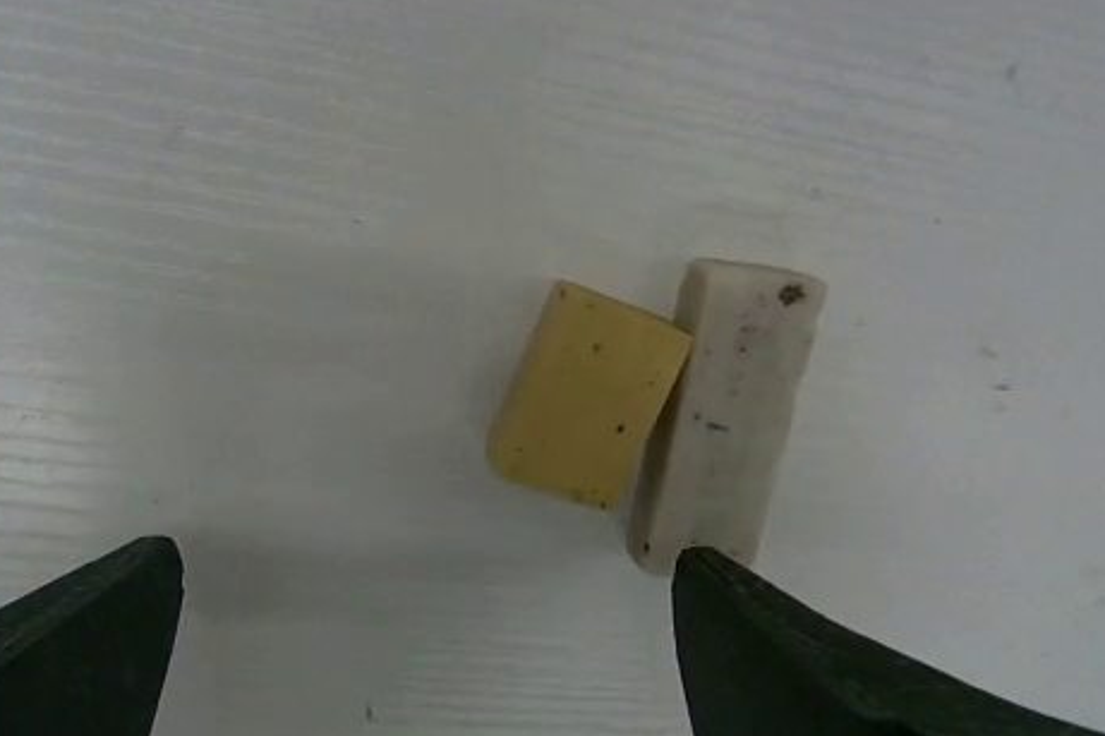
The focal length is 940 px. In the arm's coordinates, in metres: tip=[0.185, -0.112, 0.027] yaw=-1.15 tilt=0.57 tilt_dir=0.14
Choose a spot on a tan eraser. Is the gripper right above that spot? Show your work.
Tan eraser: pixel (749, 317)
Spot straight below the gripper: (409, 523)
Error right in the picture ~ 0.053 m
Error up in the picture ~ 0.038 m
Picture right, in the arm's axes = (cos(yaw), sin(yaw)) = (cos(-1.15), sin(-1.15)) = (0.408, -0.913)
Picture up, in the arm's axes = (-sin(yaw), cos(yaw)) = (0.913, 0.408)
Move = error right * picture right + error up * picture up = 0.053 * (0.408, -0.913) + 0.038 * (0.913, 0.408) = (0.056, -0.033) m
Goal = tip + move = (0.185, -0.112) + (0.056, -0.033) = (0.241, -0.145) m
Distance to move = sqrt(0.056**2 + (-0.033)**2) = 0.065 m
Lined up (within 0.02 m)? 0.065 >= 0.02, so no
